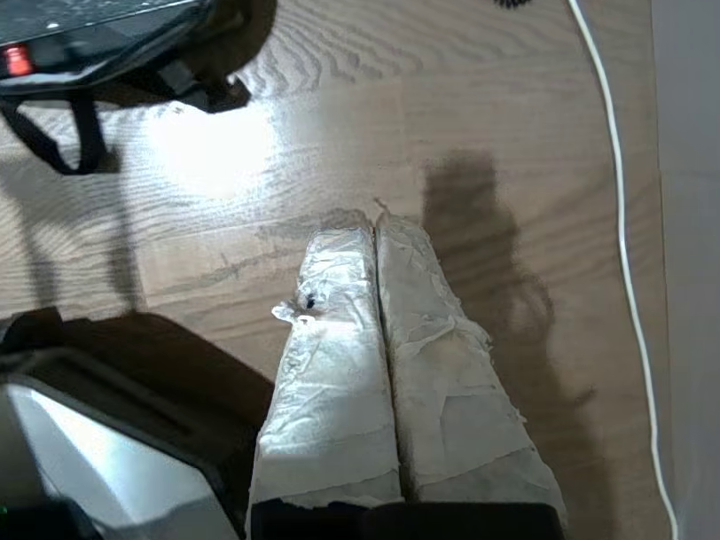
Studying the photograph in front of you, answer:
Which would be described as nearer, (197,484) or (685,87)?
(197,484)

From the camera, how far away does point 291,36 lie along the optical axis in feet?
2.00

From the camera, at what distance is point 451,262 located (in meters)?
0.68

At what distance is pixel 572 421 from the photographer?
2.435 ft

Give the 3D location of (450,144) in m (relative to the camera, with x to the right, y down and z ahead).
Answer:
(0.100, -0.141, 0.650)

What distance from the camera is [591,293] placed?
0.70m

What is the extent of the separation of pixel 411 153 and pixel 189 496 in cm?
41.9

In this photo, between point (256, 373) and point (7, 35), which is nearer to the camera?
point (7, 35)

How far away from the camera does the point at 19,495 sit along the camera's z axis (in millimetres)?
412

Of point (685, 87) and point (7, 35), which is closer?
point (7, 35)

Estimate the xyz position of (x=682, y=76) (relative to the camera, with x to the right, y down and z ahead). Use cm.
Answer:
(33.2, -20.0, 61.0)

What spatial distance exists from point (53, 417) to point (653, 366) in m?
0.68

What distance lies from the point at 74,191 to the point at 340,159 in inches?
11.83

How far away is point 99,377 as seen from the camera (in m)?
0.46

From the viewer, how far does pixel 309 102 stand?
2.055ft

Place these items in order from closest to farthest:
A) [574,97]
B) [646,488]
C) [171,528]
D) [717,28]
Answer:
1. [171,528]
2. [717,28]
3. [574,97]
4. [646,488]

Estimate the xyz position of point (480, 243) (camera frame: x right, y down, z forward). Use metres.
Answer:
(0.138, -0.030, 0.678)

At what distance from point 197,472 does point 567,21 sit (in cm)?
58.5

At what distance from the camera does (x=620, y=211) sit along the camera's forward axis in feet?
2.25

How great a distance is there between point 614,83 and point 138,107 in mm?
526

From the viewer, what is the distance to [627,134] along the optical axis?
0.67m

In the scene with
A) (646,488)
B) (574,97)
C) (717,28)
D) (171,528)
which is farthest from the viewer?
(646,488)

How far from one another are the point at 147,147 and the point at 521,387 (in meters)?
0.53
